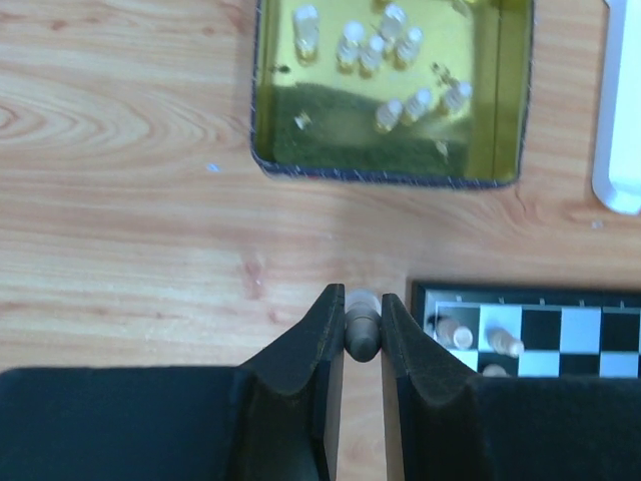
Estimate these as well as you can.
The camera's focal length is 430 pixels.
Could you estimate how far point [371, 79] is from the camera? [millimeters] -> 311 mm
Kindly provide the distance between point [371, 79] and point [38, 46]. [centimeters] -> 22.2 cm
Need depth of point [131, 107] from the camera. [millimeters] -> 306 mm
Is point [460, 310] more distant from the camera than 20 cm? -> yes
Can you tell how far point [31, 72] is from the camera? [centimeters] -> 30.4 cm
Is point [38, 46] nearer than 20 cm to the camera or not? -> no
